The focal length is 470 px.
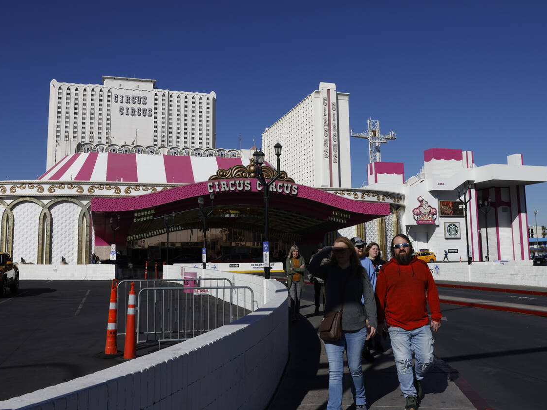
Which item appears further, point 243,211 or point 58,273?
point 243,211

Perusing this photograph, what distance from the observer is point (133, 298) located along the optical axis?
7.62 meters

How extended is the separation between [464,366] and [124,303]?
470 inches

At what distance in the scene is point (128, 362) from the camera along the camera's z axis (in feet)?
8.78

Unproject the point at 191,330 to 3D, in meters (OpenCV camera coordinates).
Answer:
(-1.85, 2.84, 10.52)

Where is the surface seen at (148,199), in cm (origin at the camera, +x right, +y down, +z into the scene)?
(-890, -40, 3322)

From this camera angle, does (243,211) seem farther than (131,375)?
Yes

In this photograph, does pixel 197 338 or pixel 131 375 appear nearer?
pixel 131 375

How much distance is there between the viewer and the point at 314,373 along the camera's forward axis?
21.9 ft

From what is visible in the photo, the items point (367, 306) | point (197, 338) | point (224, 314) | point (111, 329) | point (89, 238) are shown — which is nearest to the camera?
point (197, 338)

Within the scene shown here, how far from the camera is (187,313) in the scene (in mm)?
12204

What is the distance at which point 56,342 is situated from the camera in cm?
883

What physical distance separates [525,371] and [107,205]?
29827 mm

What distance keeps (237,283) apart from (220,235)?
41.8 meters

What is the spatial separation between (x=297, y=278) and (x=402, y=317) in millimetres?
6362

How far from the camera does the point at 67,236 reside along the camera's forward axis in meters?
42.3

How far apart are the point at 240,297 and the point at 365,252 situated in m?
7.50

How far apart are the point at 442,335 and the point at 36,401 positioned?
9.28 meters

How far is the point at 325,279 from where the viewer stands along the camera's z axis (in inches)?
201

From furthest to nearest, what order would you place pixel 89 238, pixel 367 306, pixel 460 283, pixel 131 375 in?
pixel 89 238 > pixel 460 283 > pixel 367 306 > pixel 131 375

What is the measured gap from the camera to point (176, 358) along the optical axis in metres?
2.92

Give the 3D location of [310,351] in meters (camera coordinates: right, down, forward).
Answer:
(0.65, 2.56, 8.14)

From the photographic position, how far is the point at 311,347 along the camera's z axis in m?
8.46
